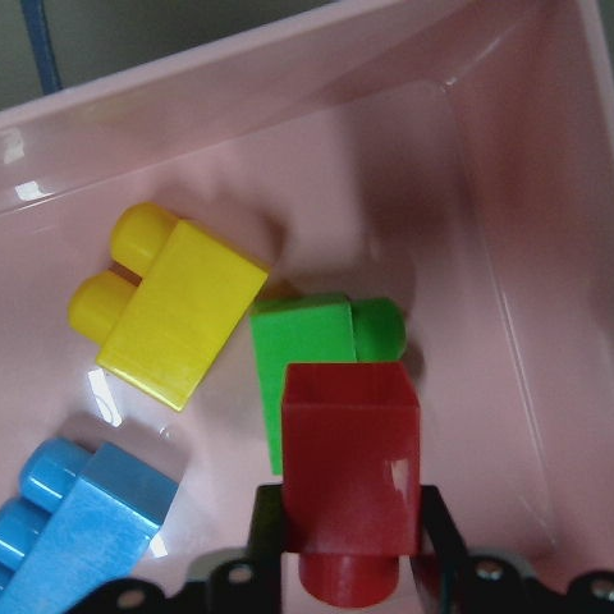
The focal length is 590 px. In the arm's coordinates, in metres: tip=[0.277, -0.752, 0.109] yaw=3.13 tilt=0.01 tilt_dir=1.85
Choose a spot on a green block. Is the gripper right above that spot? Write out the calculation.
Green block: at (321, 326)
Spot straight below the gripper: (346, 521)
Gap right in the image ~ -0.003 m
Gap up in the image ~ 0.043 m
Image right, in the arm's axes = (cos(yaw), sin(yaw)) = (cos(3.13), sin(3.13)) = (-1.000, 0.012)
Image up, in the arm's axes = (-sin(yaw), cos(yaw)) = (-0.012, -1.000)
Move = gap right * image right + gap up * image up = -0.003 * (-1.000, 0.012) + 0.043 * (-0.012, -1.000) = (0.002, -0.043) m
New position = tip + move = (0.277, -0.752) + (0.002, -0.043) = (0.279, -0.795) m
Length of the move = sqrt(0.002**2 + (-0.043)**2) = 0.043 m
Lined up (within 0.02 m)? 0.043 >= 0.02, so no
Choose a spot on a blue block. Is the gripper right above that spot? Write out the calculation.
Blue block: at (88, 512)
Spot straight below the gripper: (346, 521)
Gap right in the image ~ -0.095 m
Gap up in the image ~ -0.028 m
Image right, in the arm's axes = (cos(yaw), sin(yaw)) = (cos(3.13), sin(3.13)) = (-1.000, 0.012)
Image up, in the arm's axes = (-sin(yaw), cos(yaw)) = (-0.012, -1.000)
Move = gap right * image right + gap up * image up = -0.095 * (-1.000, 0.012) + (-0.028) * (-0.012, -1.000) = (0.095, 0.027) m
New position = tip + move = (0.277, -0.752) + (0.095, 0.027) = (0.372, -0.725) m
Length of the move = sqrt(0.095**2 + 0.027**2) = 0.099 m
Lined up (within 0.02 m)? 0.099 >= 0.02, so no
